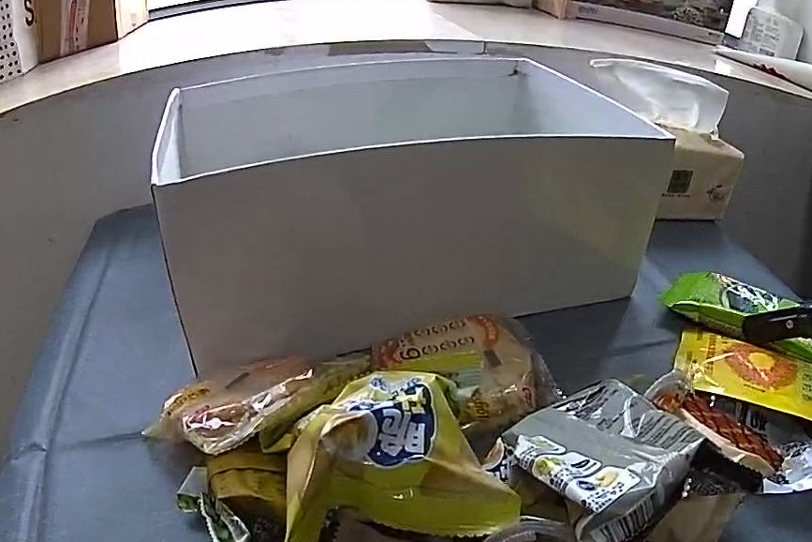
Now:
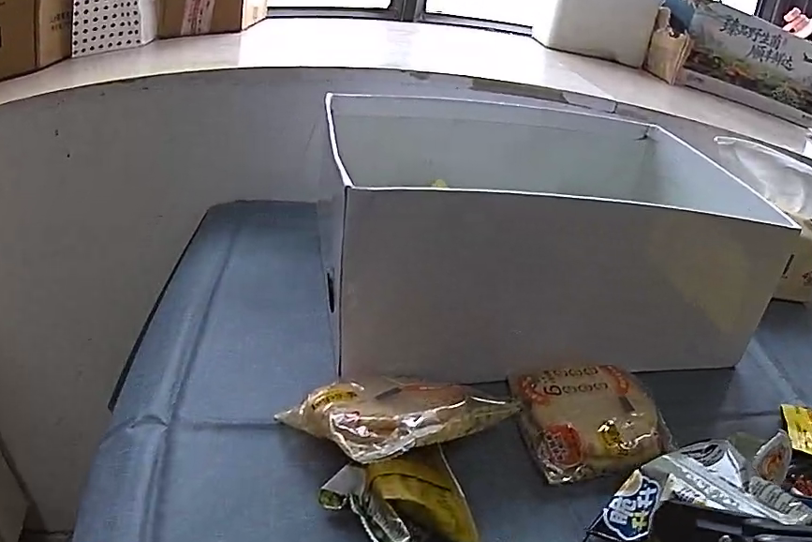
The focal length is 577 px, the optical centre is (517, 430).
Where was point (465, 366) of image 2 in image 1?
[329, 341]
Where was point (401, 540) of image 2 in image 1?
[241, 538]
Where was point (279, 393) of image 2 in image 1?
[150, 399]
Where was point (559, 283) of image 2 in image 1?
[398, 239]
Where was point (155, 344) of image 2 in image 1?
[39, 372]
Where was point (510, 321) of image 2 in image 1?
[356, 287]
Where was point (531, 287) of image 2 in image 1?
[368, 248]
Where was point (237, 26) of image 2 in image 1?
[114, 36]
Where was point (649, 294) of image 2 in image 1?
[506, 234]
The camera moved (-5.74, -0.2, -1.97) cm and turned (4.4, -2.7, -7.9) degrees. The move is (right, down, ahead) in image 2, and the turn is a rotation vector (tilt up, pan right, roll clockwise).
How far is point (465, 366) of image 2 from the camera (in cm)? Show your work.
Match in image 1: (329, 341)
Lens distortion: too large to triangulate
Depth ≈ 32.7 cm
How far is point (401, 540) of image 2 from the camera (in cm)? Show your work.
Match in image 1: (241, 538)
Lens distortion: too large to triangulate
Depth ≈ 21.9 cm
